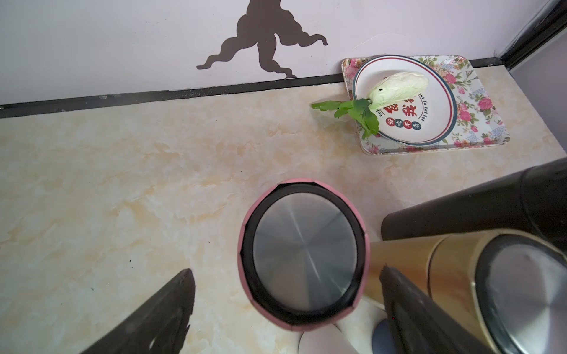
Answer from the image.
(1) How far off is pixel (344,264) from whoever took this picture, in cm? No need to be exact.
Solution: It's about 9 centimeters away.
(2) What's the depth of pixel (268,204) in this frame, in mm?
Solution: Somewhere near 97 millimeters.
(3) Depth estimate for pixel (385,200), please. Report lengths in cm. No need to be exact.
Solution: I'd say 33 centimeters.
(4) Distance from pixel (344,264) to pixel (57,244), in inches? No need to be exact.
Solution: Roughly 16 inches.
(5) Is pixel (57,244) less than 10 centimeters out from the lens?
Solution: no
